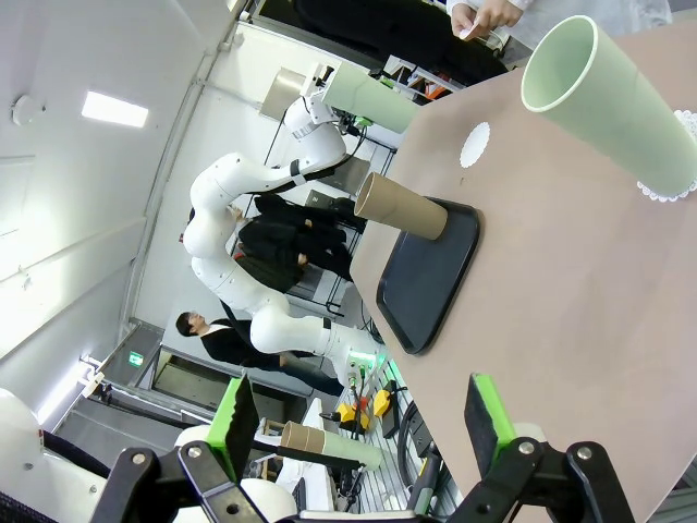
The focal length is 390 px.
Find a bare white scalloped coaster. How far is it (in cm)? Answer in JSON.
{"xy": [475, 144], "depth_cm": 69.2}
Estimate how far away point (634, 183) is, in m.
0.307
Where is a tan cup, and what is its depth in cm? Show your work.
Location: (386, 202)
Endpoints: (359, 192), (446, 221)
Size in the image = √((446 - 359)² + (221 - 192)²) = 92 px
Real size ≈ 17.0 cm
Depth = focal length · real size / size in the image = 390 · 17.0 / 92 = 72.1 cm
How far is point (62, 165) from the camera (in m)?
2.024
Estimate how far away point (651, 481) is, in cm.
19.6
